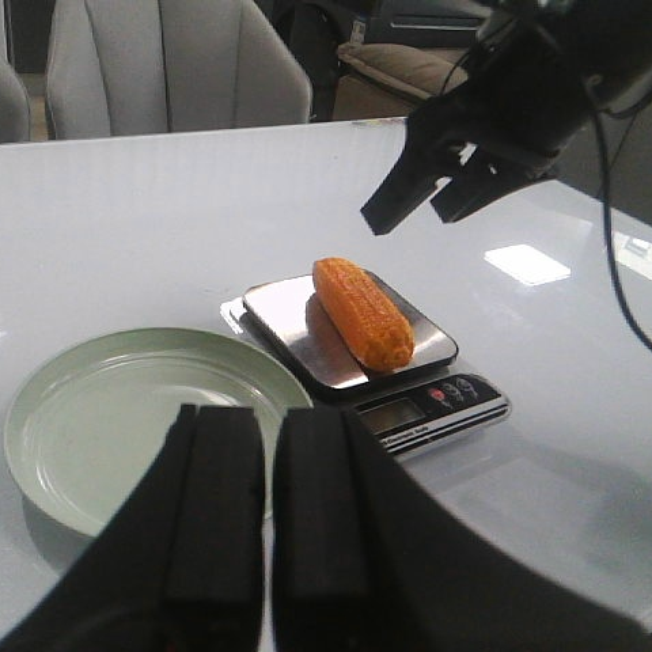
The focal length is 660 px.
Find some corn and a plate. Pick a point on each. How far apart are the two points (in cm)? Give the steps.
Corn: at (374, 329), depth ≈ 47.2 cm
Plate: at (90, 420), depth ≈ 44.7 cm
Gap across the image ≈ 20.3 cm
Depth gap = 47.2 - 44.7 = 2.5 cm
Straight-line distance = √(gap across the image² + depth gap²) = √(20.3² + 2.5²) = 20.5 cm
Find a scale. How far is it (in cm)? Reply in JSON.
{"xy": [423, 406], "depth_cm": 48.4}
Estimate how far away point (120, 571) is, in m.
0.073
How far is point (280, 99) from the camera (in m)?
1.230
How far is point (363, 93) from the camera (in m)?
1.936
